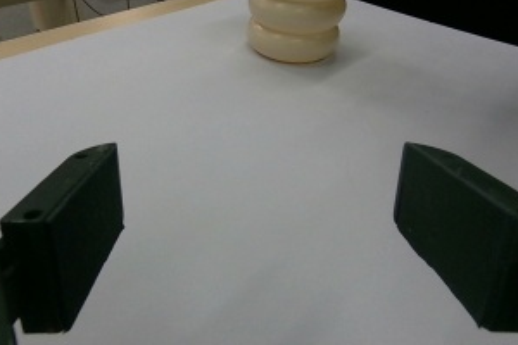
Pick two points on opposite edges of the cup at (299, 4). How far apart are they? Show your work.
Real span ≈ 9.7 cm
Edges: (249, 1), (345, 8)
Apparent span = √((345 − 249)² + (8 − 1)²) = 96 px
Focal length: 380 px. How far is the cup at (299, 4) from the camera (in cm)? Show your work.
Depth = focal length × real span / apparent span = 380 × 9.7 / 96 = 38.4 cm
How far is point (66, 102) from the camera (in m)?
0.330
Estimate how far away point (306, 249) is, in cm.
22.0
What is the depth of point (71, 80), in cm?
36.1
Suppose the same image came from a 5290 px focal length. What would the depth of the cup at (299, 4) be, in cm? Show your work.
Depth = focal length × real span / apparent span = 5290 × 9.7 / 96 = 534.5 cm
